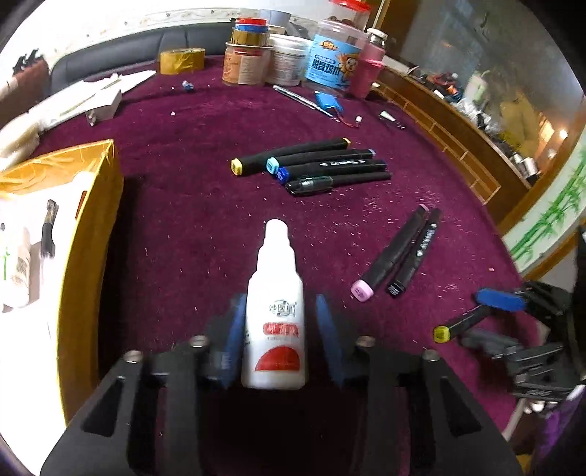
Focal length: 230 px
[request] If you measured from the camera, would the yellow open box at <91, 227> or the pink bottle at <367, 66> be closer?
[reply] the yellow open box
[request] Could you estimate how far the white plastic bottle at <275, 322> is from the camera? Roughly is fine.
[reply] 10 cm
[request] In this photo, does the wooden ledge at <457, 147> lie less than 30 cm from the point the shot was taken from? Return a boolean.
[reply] false
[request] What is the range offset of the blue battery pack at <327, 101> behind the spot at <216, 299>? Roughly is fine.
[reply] 20 cm
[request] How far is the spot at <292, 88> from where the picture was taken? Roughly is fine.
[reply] 37 cm
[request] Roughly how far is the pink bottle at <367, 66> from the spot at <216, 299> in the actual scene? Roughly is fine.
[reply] 51 cm
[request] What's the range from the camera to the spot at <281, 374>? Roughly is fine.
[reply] 9 cm
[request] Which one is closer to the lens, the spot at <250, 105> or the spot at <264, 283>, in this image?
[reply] the spot at <264, 283>
